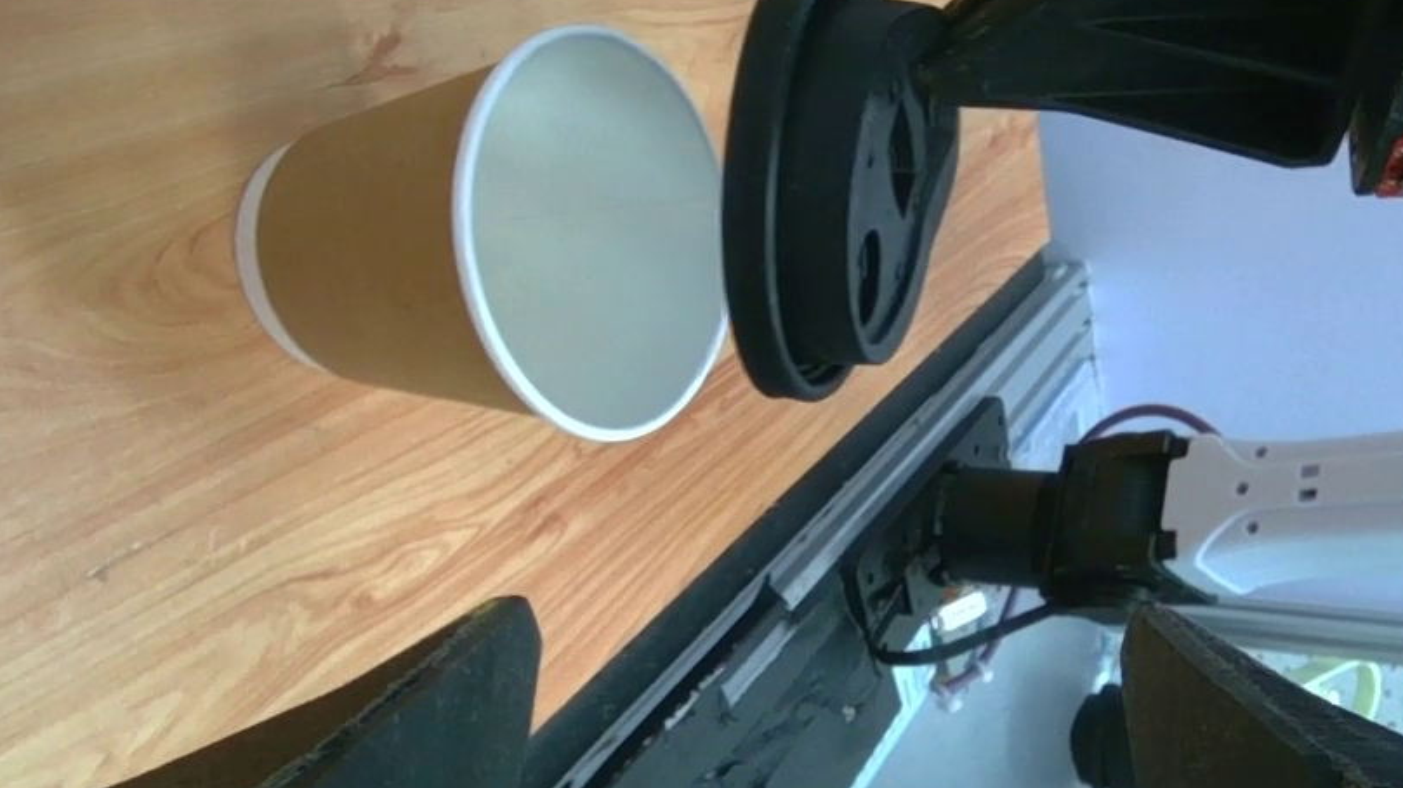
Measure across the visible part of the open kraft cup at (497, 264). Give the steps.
True size ≈ 7.6 cm
Endpoints: (423, 89), (568, 433)
Size in pixels = sqrt((568 - 423)^2 + (433 - 89)^2) = 373 px
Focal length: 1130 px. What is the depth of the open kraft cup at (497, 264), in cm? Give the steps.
Depth = focal length * true size / size in pixels = 1130 * 7.6 / 373 = 23.0 cm
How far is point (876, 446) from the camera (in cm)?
56.9
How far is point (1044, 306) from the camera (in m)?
0.767
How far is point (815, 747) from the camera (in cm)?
51.4
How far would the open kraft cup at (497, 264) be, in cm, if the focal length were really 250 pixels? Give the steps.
Depth = focal length * true size / size in pixels = 250 * 7.6 / 373 = 5.1 cm
